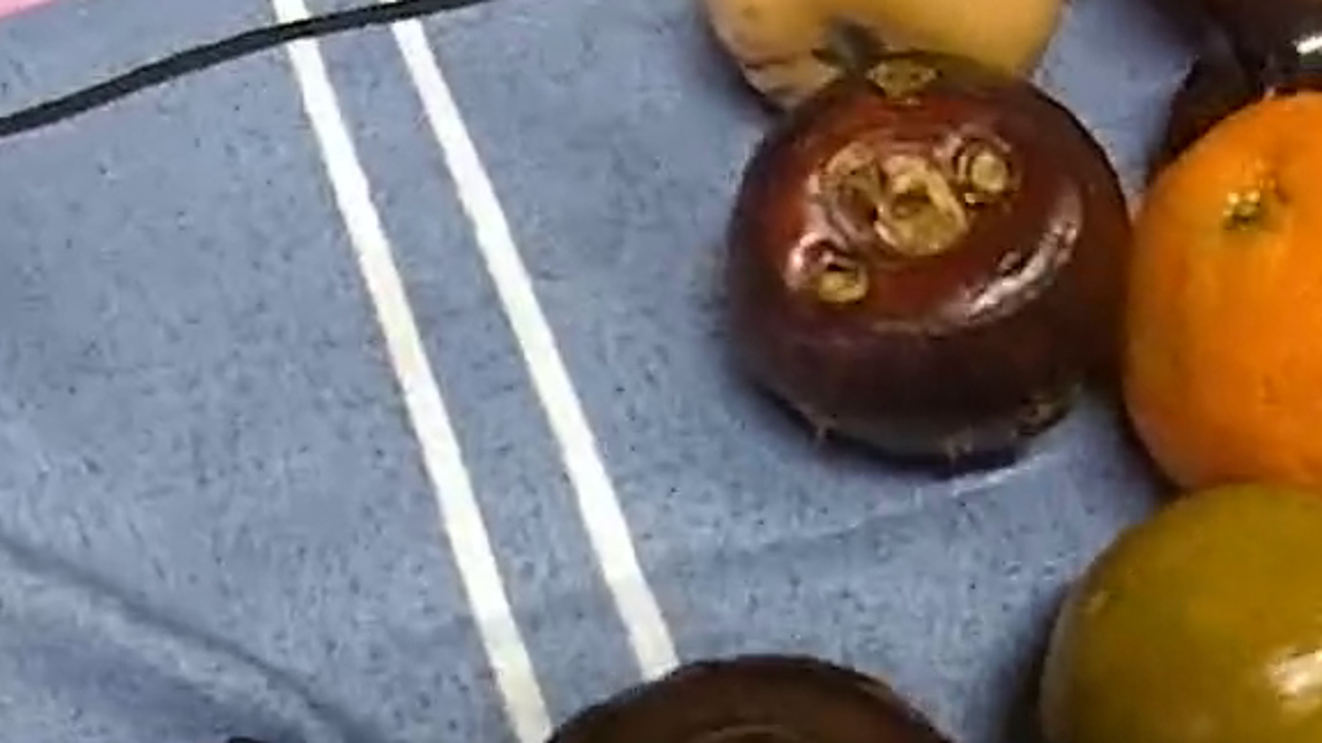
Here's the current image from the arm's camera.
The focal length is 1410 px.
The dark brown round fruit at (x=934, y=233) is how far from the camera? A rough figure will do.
Somewhere near 135mm.
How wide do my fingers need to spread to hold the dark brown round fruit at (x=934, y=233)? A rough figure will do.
I'd estimate 40mm.
